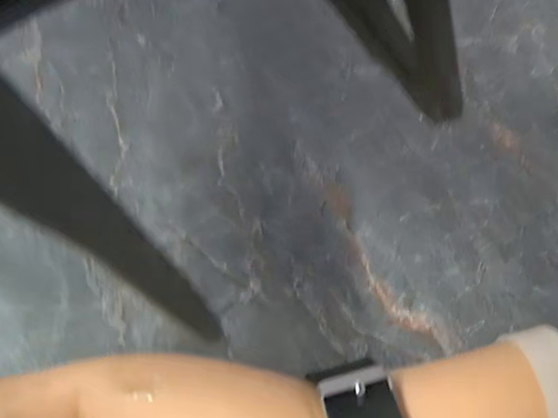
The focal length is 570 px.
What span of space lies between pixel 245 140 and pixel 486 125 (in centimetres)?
12.5

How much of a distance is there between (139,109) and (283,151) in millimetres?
61

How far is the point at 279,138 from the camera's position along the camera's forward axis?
27.9cm

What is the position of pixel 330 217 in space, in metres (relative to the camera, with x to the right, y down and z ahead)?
(0.025, 0.004, 0.260)

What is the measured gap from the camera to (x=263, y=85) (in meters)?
0.293

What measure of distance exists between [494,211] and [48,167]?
208mm

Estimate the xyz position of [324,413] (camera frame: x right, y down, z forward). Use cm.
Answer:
(1.4, 5.8, 17.3)

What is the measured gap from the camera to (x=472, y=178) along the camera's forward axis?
277 millimetres

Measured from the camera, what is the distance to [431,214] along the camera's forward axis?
10.42 inches

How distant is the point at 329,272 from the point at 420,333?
0.046 metres

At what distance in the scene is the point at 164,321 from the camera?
23.4 cm

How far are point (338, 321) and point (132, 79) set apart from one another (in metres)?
0.137

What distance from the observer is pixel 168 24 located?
30.5cm

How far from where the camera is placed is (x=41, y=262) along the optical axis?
244mm

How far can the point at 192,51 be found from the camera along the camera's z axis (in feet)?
0.982

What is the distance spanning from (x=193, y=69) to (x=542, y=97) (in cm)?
18.5

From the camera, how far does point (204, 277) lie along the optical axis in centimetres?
24.3

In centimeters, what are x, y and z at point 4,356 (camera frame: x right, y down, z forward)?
(-8.8, 4.8, 22.6)
